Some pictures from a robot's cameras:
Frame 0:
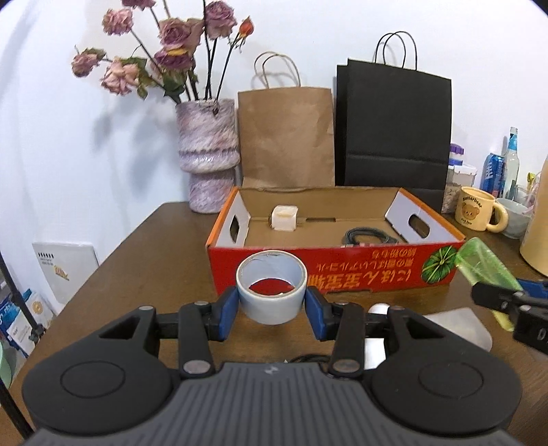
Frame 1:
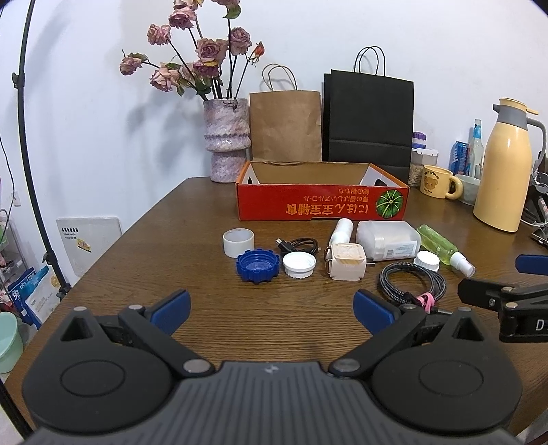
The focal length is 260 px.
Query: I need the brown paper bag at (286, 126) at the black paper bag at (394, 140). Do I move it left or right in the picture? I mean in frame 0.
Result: Right.
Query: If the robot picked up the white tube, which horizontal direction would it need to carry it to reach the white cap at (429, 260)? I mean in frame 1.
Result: Right.
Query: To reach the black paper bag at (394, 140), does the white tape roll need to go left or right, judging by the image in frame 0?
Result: Right.
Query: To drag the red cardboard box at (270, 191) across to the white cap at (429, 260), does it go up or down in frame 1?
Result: Down.
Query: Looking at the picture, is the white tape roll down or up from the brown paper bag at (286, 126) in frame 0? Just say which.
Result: Down.
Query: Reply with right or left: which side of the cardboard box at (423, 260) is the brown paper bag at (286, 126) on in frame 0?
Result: Left.
